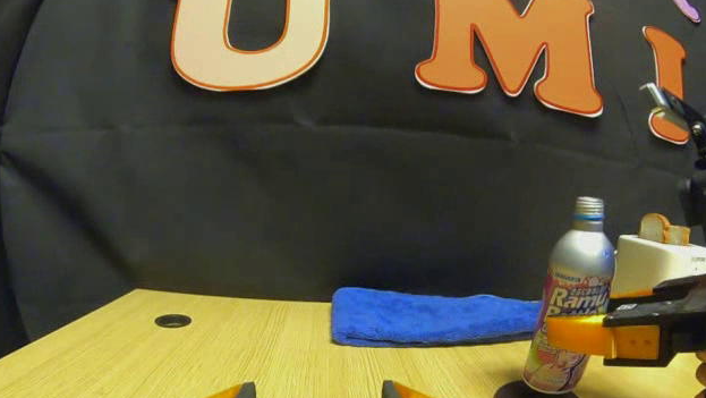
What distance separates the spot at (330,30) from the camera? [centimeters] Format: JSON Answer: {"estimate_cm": 54.8}
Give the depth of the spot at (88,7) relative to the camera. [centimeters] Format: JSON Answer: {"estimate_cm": 49.4}
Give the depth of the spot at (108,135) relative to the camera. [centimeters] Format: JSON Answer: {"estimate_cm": 53.3}
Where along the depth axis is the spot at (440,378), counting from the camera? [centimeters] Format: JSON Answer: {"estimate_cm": 35.7}
